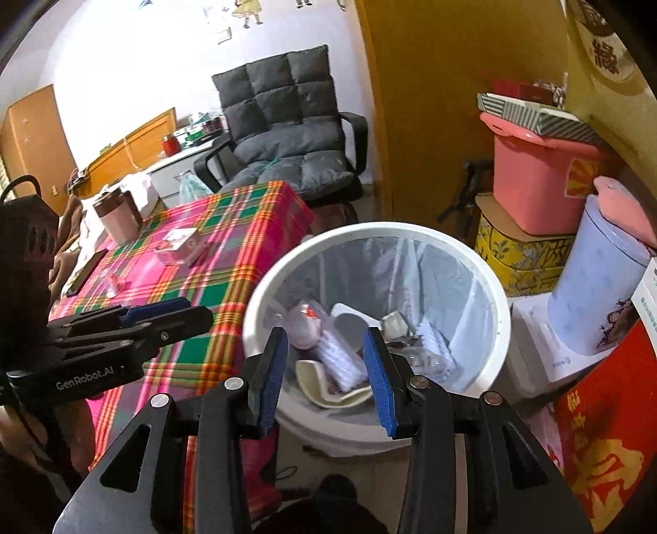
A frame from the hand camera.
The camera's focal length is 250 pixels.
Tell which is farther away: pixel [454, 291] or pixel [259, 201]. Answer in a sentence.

Given pixel [454, 291] and pixel [259, 201], the farther one from the lens is pixel [259, 201].

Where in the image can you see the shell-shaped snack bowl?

I can't find the shell-shaped snack bowl in this picture.

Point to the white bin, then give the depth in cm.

[370, 228], 23.9 cm

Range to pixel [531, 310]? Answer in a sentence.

The distance from the camera to pixel [531, 310] comes out to 32.0 cm.

